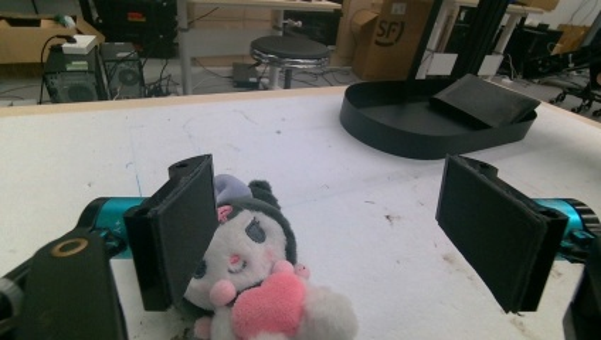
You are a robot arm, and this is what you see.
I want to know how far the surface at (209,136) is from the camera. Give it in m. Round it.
I'd say 0.31 m.

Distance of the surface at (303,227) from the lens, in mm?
It's roughly 220 mm from the lens.

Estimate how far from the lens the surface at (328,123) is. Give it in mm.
Looks like 376 mm.

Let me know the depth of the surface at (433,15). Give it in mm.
Looks like 411 mm.

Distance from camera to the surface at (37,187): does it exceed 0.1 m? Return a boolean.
true

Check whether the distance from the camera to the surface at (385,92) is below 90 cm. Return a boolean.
true

